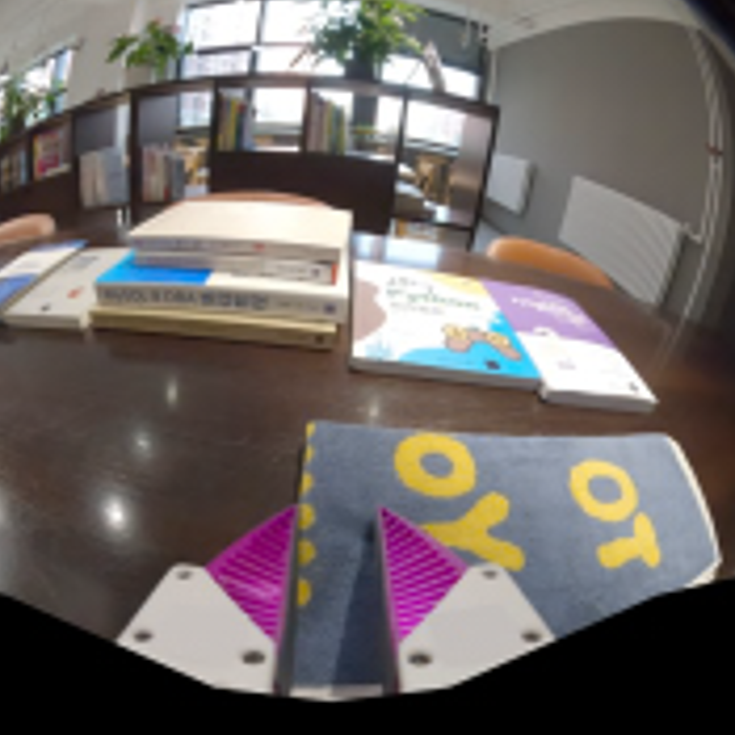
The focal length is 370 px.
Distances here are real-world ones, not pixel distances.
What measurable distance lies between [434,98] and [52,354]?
157.0cm

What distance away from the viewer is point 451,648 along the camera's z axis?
0.213 ft

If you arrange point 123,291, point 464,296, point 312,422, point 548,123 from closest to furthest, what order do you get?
point 312,422 → point 123,291 → point 464,296 → point 548,123

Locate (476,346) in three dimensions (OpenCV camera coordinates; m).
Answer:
(0.110, -0.021, 0.358)

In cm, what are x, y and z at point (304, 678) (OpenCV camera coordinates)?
(-2.3, 13.4, 11.3)

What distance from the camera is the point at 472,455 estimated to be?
0.24 metres

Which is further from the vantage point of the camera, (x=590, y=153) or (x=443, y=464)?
(x=590, y=153)

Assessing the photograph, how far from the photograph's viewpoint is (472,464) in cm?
23.4

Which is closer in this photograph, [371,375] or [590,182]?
[371,375]

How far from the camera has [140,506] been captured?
0.18 m

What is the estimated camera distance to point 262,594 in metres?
0.09

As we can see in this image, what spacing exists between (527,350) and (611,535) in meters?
0.22

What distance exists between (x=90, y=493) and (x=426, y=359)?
28.7 cm

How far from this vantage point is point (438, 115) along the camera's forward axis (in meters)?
4.50

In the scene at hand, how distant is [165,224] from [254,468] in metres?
0.29

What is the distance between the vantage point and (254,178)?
1.25m

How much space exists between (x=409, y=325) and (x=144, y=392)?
0.26m

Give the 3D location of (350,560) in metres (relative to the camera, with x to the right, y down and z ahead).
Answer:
(-0.007, 0.097, 0.168)

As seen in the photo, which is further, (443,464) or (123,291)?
(123,291)

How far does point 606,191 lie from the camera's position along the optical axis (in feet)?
7.37

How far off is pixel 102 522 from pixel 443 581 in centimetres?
19.0

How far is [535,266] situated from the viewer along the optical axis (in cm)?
76.1

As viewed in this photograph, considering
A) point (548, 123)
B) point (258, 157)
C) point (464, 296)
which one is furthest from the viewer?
point (548, 123)
